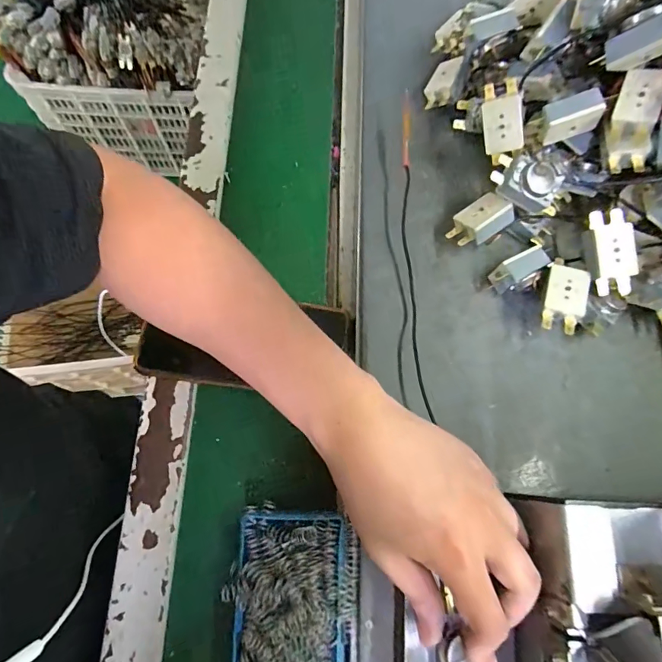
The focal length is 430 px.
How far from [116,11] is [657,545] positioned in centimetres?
113.8

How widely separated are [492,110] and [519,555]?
0.302 meters

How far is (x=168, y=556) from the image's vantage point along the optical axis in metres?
0.305

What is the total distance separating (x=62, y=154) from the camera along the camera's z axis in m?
0.233

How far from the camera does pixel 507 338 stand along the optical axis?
1.105 ft

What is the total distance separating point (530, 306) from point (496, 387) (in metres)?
0.074

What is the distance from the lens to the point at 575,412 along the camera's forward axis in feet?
1.062

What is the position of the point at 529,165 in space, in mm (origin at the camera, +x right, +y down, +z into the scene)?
(146, -122, 314)

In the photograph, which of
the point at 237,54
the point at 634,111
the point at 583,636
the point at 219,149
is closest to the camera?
the point at 583,636

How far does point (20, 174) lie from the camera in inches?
8.36

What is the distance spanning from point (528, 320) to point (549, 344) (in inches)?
0.95

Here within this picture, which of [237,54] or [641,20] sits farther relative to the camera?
[237,54]

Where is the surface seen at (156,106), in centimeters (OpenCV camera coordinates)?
(-40.0, -51.4, 97.7)

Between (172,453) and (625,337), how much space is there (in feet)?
1.210

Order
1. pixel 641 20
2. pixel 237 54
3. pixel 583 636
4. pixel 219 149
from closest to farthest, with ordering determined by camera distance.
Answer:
1. pixel 583 636
2. pixel 641 20
3. pixel 219 149
4. pixel 237 54

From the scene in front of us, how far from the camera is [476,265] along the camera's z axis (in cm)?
35.3

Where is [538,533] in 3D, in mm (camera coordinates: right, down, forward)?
(119, 117, 245)

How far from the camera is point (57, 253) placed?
228mm

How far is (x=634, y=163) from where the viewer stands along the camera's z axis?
0.317 meters

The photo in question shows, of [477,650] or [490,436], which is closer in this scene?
[477,650]

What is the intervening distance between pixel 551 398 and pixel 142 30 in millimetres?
989

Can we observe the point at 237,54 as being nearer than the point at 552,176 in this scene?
No

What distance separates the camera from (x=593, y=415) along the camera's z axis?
323 millimetres
